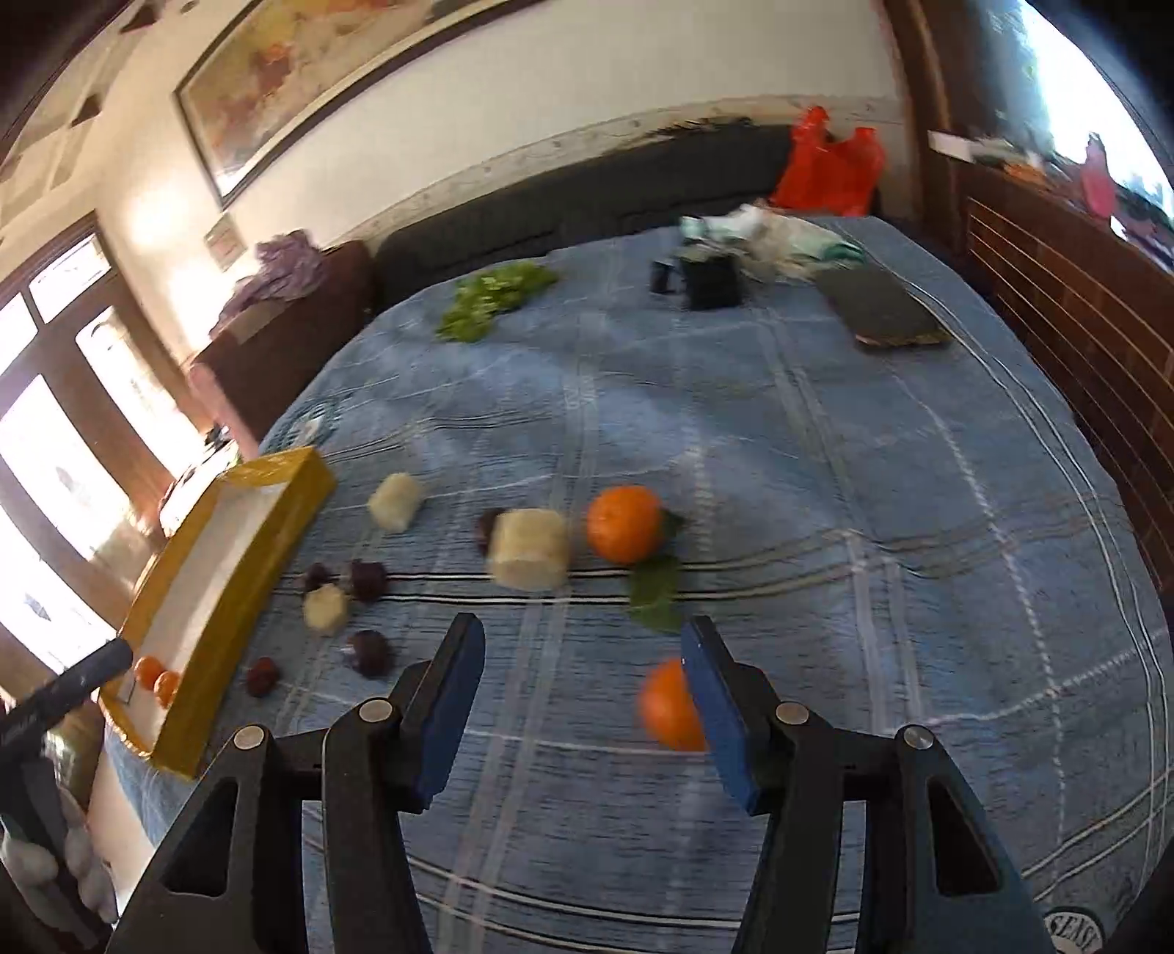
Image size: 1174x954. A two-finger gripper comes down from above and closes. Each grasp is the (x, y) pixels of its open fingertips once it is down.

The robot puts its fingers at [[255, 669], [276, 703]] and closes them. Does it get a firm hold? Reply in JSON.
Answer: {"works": true}

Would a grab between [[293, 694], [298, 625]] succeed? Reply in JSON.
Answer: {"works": false, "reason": "misses"}

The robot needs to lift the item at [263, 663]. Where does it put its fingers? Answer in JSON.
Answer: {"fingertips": [[251, 729], [285, 633]]}

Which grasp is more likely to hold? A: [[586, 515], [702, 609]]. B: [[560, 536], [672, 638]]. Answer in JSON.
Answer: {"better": "A", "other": "slips"}

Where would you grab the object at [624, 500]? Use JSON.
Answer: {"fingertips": [[621, 609], [663, 494]]}

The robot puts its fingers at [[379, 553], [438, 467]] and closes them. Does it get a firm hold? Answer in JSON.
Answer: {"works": true}

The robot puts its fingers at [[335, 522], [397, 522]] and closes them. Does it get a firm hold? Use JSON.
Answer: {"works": false, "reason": "finger_hits_object"}

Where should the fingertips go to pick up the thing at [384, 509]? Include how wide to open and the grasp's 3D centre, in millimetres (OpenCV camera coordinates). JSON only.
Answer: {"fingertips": [[372, 535], [434, 479]], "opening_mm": 60, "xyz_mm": [-125, 1, 300]}

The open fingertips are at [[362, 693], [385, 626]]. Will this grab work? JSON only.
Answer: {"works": true}

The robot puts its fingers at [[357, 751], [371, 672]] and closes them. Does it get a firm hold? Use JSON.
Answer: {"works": false, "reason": "finger_hits_object"}

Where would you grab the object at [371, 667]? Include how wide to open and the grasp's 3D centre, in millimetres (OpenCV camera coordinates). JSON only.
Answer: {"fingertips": [[368, 694], [379, 627]], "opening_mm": 42, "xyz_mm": [-114, 84, 218]}

